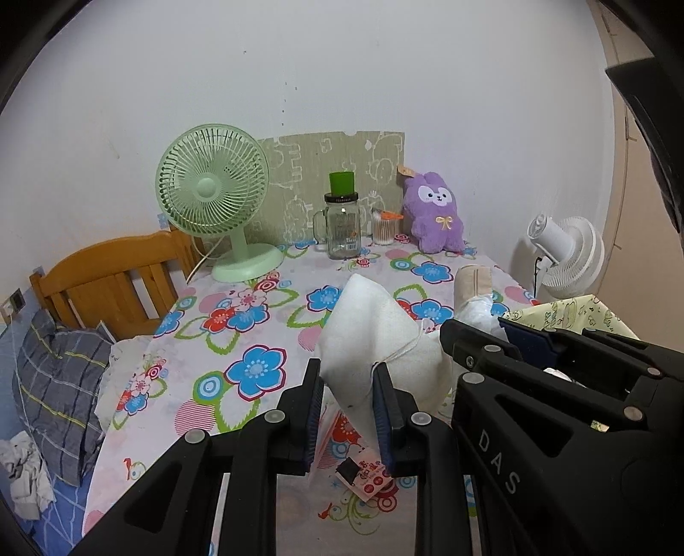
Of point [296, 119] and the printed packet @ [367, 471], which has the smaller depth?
The printed packet @ [367, 471]
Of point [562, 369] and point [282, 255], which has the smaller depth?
Point [562, 369]
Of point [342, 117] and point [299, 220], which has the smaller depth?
Point [342, 117]
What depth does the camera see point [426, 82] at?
48.8 cm
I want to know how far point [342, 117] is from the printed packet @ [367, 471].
68.5 cm
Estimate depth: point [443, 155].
60.9 cm
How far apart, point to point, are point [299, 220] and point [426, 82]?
51.9 cm
